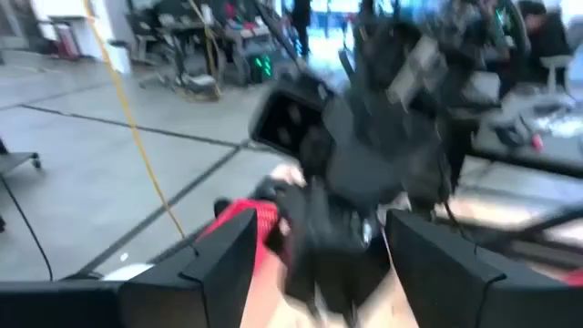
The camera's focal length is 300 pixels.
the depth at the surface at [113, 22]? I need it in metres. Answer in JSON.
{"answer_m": 4.94}

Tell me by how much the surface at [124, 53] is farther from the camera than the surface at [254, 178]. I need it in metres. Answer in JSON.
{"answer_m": 2.68}

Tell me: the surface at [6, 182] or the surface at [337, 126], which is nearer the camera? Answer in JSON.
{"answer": "surface at [337, 126]"}

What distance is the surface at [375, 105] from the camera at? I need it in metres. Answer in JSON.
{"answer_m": 0.16}

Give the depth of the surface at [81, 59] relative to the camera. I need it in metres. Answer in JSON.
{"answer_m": 5.83}

